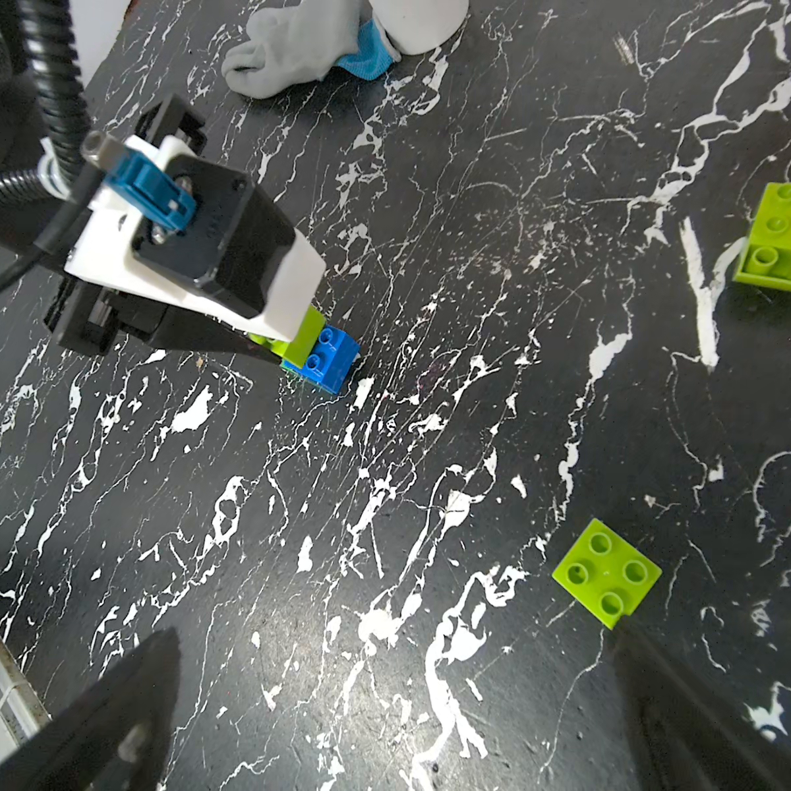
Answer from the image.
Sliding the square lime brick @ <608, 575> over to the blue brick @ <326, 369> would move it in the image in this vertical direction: up.
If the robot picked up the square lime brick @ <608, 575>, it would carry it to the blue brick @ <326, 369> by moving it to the left in the frame.
